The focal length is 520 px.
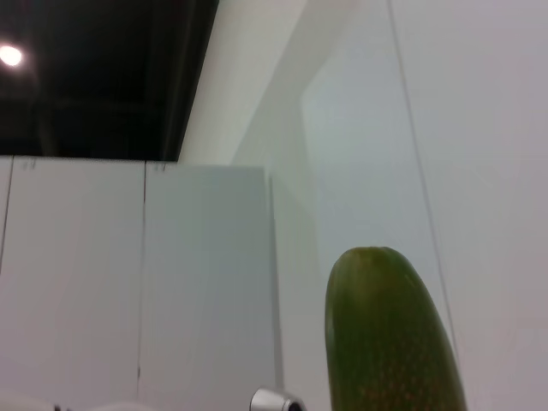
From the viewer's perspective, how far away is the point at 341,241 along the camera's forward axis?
980mm

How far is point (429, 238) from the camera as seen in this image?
71.8 centimetres

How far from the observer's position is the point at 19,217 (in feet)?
4.727

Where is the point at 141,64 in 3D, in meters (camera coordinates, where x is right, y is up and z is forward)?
(-1.175, 1.222, 4.434)

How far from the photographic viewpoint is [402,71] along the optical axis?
797 mm

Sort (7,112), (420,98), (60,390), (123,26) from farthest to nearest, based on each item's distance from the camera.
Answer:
(7,112), (123,26), (60,390), (420,98)

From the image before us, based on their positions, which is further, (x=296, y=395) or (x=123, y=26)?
(x=123, y=26)

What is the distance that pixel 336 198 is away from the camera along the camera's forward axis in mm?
1007

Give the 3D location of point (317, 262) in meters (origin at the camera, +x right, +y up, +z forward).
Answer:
(0.080, -0.116, 1.104)

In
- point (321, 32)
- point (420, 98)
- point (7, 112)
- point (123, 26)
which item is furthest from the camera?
point (7, 112)

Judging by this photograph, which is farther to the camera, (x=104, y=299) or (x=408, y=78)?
(x=104, y=299)

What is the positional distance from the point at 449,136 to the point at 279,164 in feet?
2.477

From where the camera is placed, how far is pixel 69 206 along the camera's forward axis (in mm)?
1483

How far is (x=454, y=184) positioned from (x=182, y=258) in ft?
3.161

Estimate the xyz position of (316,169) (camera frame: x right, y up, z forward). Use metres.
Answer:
(0.078, 0.082, 1.108)

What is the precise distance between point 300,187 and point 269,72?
0.452m

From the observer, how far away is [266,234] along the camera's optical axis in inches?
59.86

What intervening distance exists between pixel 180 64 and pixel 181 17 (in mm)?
265

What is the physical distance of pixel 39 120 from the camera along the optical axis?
5086 mm

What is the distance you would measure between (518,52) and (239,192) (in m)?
1.069

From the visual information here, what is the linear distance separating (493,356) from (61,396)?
110.6cm

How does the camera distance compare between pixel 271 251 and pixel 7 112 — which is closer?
pixel 271 251

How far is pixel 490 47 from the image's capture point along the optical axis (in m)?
0.621
